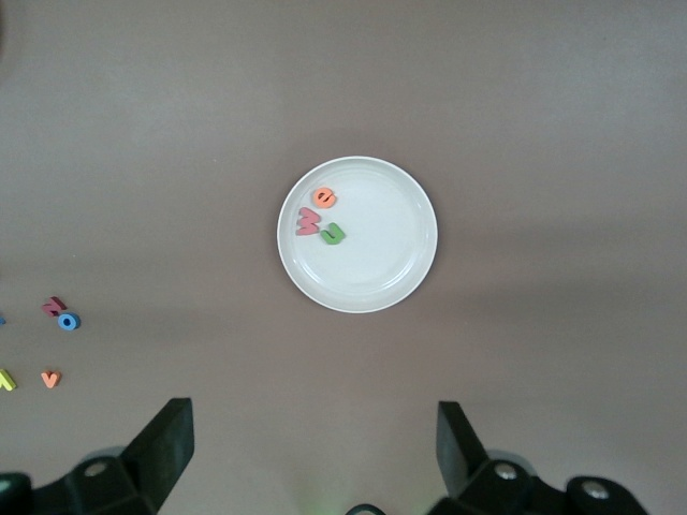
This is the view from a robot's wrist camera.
How far off is the spot at (125, 247) from whoever took this picture? Answer in millimeters. A rough figure will do.
556 millimeters
How far off is the spot at (377, 315) from whoever took this picture? Answer in millimeters. A rough figure will do.
567 millimeters
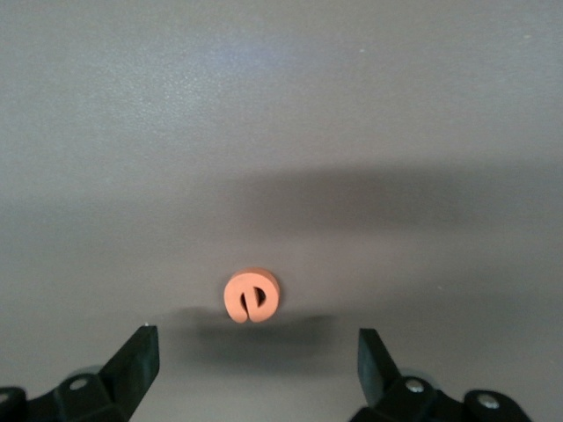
How far off is the spot at (272, 172) from whoever took this picture? Answer in millimeters. A rough figure will do.
155 millimeters
How far off is the spot at (250, 180) from whoever took this picture? Answer in millimeters. A rough figure will do.
156 millimeters
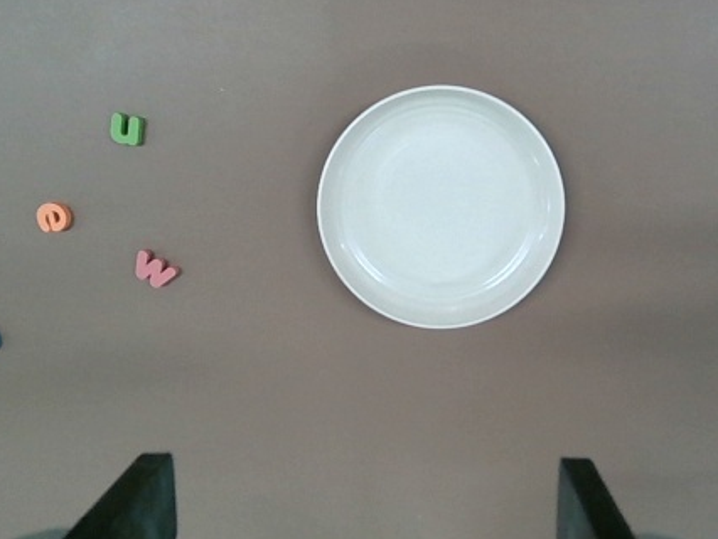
How far off is the spot at (37, 174) from whoever took this picture? Answer in millimeters. A rough figure will do.
573 millimeters
How far off is the spot at (310, 504) from whoever took this picture? Answer in millimeters. A rough figure will do.
631 millimeters
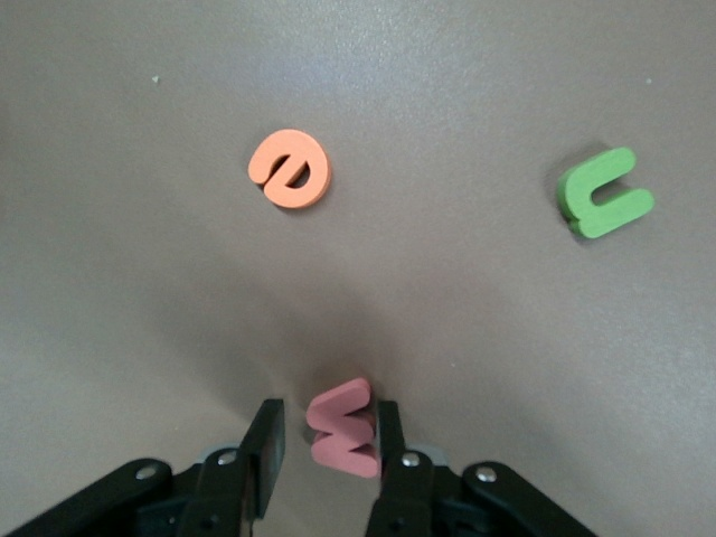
How far off is the spot at (610, 319) from whoever took this picture? Answer in millimeters. A rough figure will do.
151 millimeters
How far off is the spot at (332, 476) from whoever took this picture? Answer in millimeters. A rough figure will do.
167 millimeters
